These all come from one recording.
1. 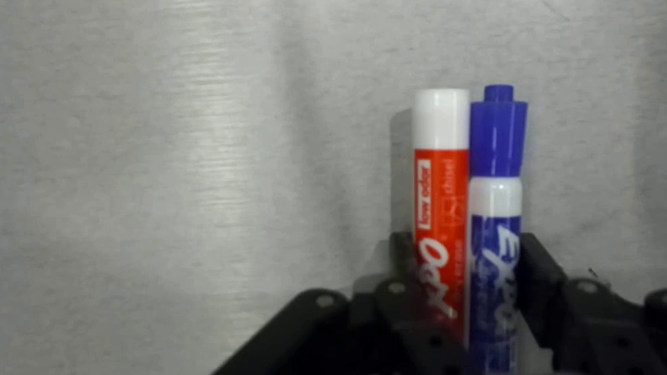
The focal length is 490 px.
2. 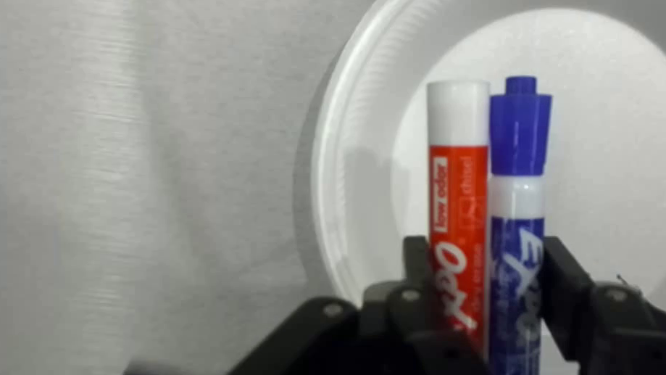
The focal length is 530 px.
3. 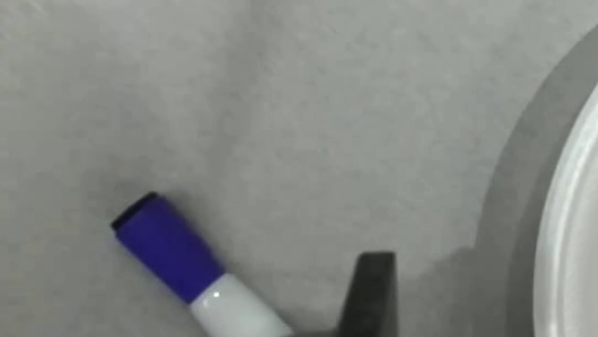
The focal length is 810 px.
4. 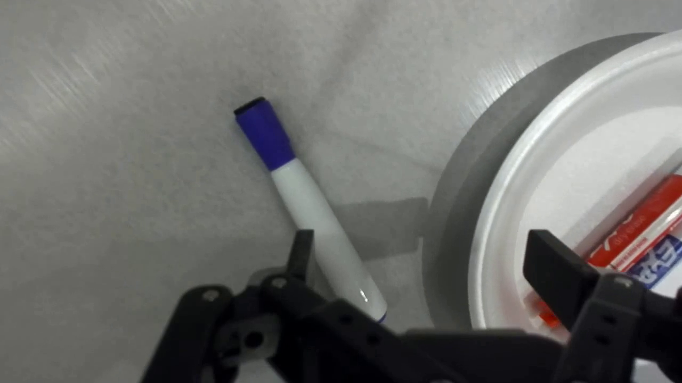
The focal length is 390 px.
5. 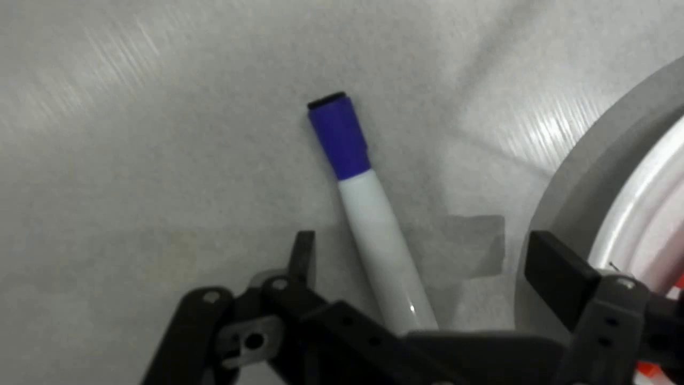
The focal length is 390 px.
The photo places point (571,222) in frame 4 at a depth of 21.5 centimeters.
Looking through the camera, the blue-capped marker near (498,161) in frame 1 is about 14.7 centimeters away.
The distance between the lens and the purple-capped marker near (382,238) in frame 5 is 15.7 centimeters.
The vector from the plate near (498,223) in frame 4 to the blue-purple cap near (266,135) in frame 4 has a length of 11.8 centimeters.
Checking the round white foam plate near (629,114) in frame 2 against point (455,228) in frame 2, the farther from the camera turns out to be the round white foam plate near (629,114) in frame 2.
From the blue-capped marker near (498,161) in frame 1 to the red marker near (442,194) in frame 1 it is 2.0 centimeters.
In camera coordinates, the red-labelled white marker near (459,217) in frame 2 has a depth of 15.2 centimeters.
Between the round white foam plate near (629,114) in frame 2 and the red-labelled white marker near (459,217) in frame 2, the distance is 14.1 centimeters.
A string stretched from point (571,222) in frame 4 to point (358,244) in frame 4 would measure 11.8 centimeters.
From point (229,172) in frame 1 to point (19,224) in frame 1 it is 8.2 centimeters.
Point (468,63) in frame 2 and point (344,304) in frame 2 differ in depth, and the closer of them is point (344,304) in frame 2.
